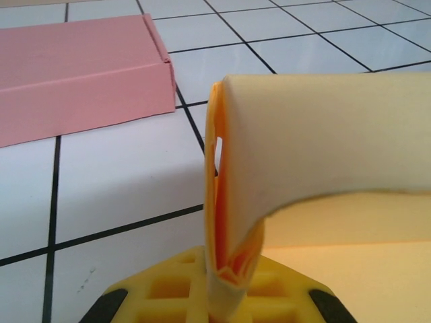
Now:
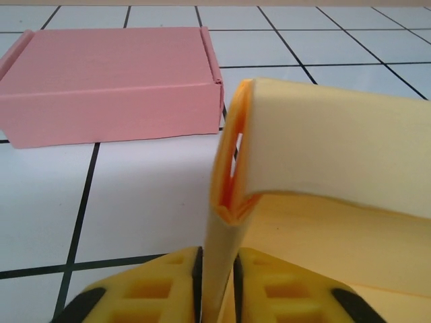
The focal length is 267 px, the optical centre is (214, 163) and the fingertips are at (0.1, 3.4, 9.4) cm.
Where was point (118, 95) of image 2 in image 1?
[71, 84]
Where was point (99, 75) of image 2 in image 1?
[48, 67]
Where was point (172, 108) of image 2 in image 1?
[127, 92]
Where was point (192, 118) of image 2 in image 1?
[148, 100]
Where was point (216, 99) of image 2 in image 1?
[167, 78]
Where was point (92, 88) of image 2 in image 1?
[44, 80]
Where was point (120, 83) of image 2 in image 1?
[72, 72]
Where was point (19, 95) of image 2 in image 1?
out of view
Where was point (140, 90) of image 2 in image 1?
[92, 77]
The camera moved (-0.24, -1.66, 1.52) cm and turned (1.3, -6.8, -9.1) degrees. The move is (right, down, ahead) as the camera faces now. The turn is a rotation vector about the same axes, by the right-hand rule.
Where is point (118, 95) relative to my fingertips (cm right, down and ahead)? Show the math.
In image 1: (71, 84)
Lens distortion: small
Corrected for the turn = (71, 84) rotated by (-1.3, 6.8, 9.1) degrees = (123, 76)
Shift in y = 76 - 95 = -19 px
Pixels from centre = 76 - 163 = -87 px
Depth = (focal length * move down - pixels from centre * move ahead) / shift = (267 * (-1.66) - (-87) * 1.52) / (-19) = (-443.22 - (-132.24)) / (-19) = -310.98 / (-19) = 16.4 cm
Right of the camera = (x - centre x) * depth / focal length = (118 - 214) * 16.4 / 267 = -5.9 cm
Down from the camera = (y - centre y) * depth / focal length = (95 - 163) * 16.4 / 267 = -4.2 cm
From the fingertips = (right, down, depth) - fingertips = (-5.9, -4.2, 16.4) - (0.1, 3.4, 9.4) = (-6.0, -7.6, 7.0) cm
Would closing now pinch that exact spot? no
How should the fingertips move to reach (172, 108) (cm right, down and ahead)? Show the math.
In image 1: (127, 92)
Lens distortion: small
Corrected for the turn = (127, 92) rotated by (-1.3, 6.8, 9.1) degrees = (172, 90)
Shift in y = 90 - 108 = -18 px
Pixels from centre = 90 - 163 = -73 px
Depth = (focal length * move down - pixels from centre * move ahead) / shift = (267 * (-1.66) - (-73) * 1.52) / (-18) = (-443.22 - (-110.96)) / (-18) = -332.26 / (-18) = 18.5 cm
Right of the camera = (x - centre x) * depth / focal length = (172 - 214) * 18.5 / 267 = -2.9 cm
Down from the camera = (y - centre y) * depth / focal length = (108 - 163) * 18.5 / 267 = -3.8 cm
From the fingertips = (right, down, depth) - fingertips = (-2.9, -3.8, 18.5) - (0.1, 3.4, 9.4) = (-3.0, -7.2, 9.1) cm
Would closing now pinch that exact spot? no
